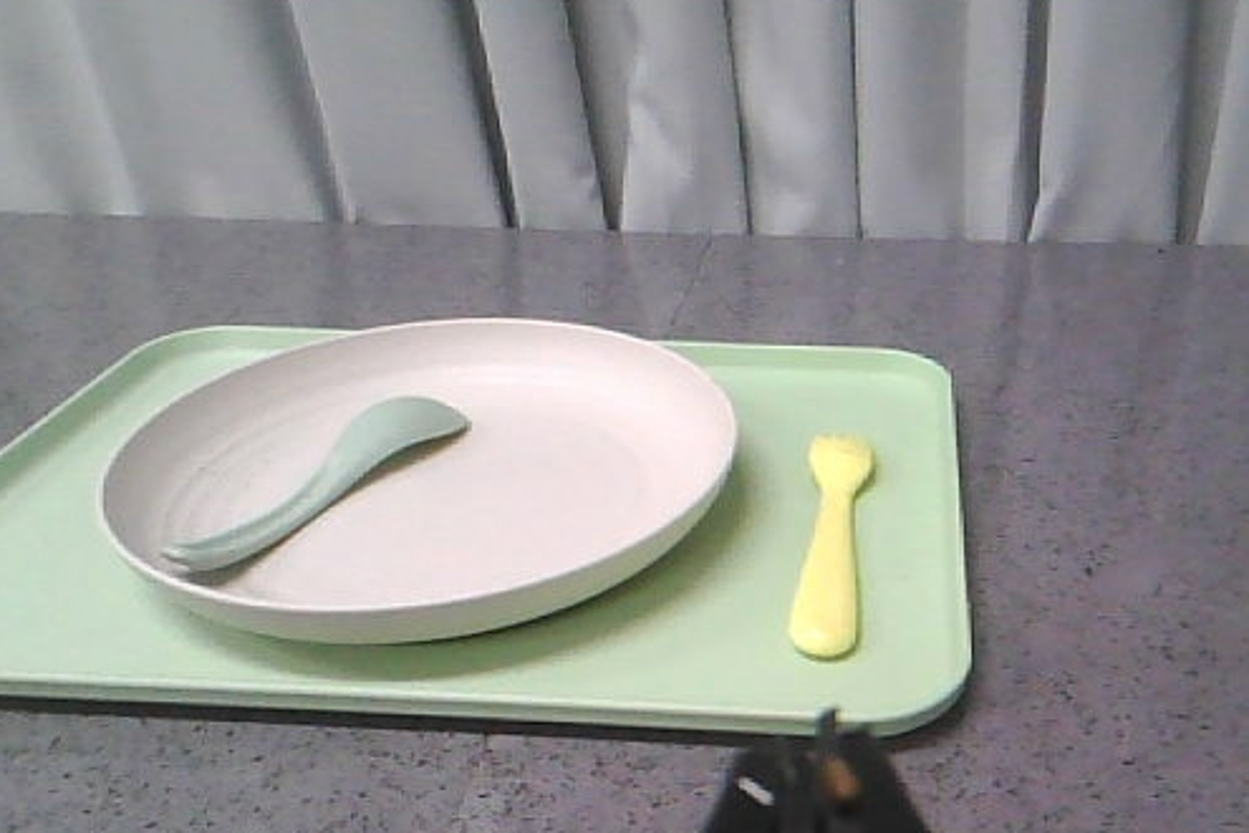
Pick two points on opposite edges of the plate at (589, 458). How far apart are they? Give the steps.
Physical size: about 21.4 cm
Edge pixels: (105, 526), (734, 436)
Apparent size = sqrt((734 - 105)^2 + (526 - 436)^2) = 635 px
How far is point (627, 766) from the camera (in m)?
0.35
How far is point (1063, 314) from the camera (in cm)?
64.6
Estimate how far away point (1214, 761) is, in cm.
35.5
